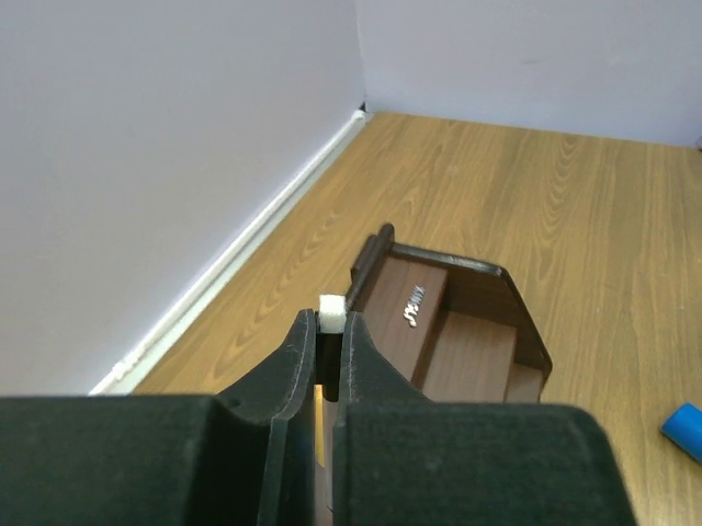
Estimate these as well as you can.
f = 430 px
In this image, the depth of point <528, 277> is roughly 41.9 cm.
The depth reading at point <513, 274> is 42.5 cm.
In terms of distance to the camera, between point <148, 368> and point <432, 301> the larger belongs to point <148, 368>.
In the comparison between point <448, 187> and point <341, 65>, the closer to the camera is point <448, 187>.
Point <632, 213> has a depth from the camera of 46.3 cm.
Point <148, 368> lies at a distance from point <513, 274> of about 36.5 cm.
